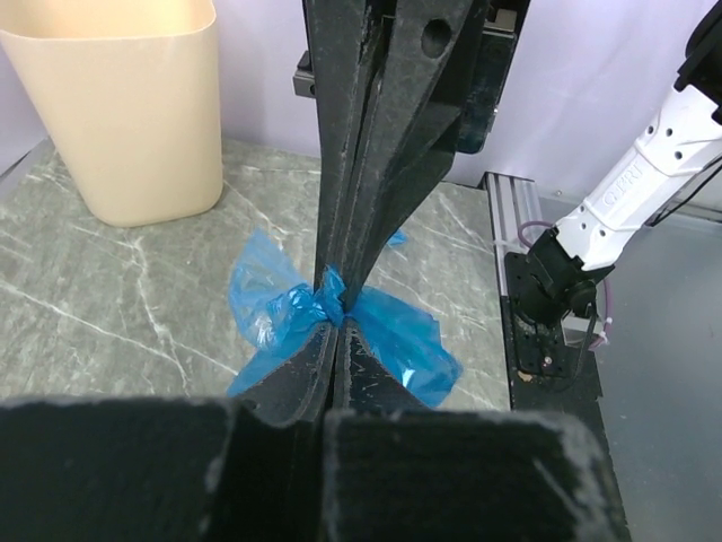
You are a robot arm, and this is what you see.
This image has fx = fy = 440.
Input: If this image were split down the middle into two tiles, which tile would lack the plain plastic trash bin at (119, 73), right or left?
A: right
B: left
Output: A
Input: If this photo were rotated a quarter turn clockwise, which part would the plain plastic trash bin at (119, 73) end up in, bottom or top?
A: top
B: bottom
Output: A
